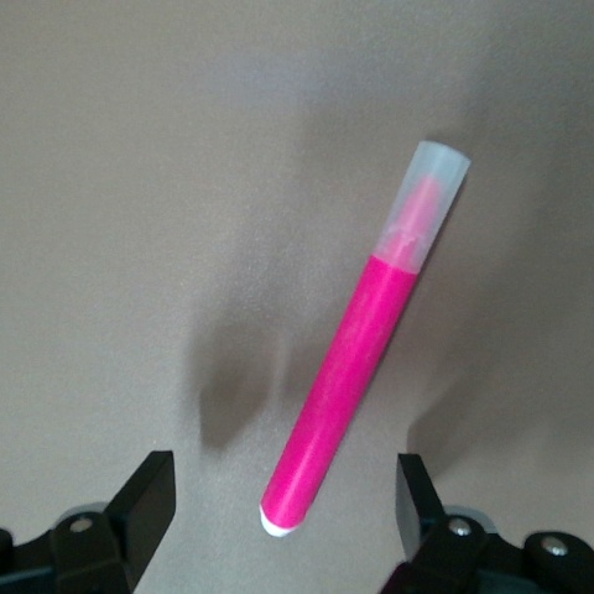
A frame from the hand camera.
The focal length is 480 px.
Question: What is the length of the magenta pen at (358, 360) at its widest or tallest, whichever is longer?
Answer: 135 millimetres

Question: Quick one: is the magenta pen at (358, 360) under 36 millimetres wide?
Answer: yep

